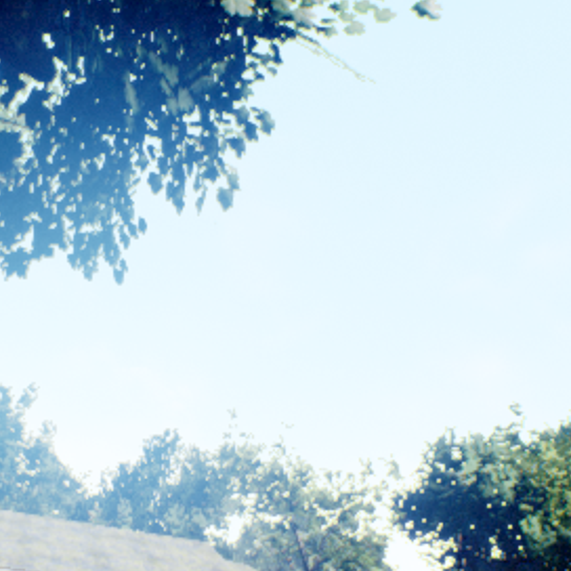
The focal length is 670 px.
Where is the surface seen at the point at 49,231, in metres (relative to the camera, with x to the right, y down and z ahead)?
(-4.67, -1.04, 12.61)

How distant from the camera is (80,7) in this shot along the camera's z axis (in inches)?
269

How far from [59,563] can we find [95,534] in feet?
15.0

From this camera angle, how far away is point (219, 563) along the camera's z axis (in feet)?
80.8

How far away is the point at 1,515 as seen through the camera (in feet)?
77.2

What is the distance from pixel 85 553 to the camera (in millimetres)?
21553

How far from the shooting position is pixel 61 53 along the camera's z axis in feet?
36.3

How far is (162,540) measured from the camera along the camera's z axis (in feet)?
85.0

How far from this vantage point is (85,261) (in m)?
12.1

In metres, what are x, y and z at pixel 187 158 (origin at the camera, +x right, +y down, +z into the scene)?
(-1.58, -1.89, 10.31)

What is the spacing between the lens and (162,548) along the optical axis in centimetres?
2465

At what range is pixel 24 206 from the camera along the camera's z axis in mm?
11154

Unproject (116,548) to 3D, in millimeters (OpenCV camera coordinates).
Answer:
(-6226, 9667, 23042)
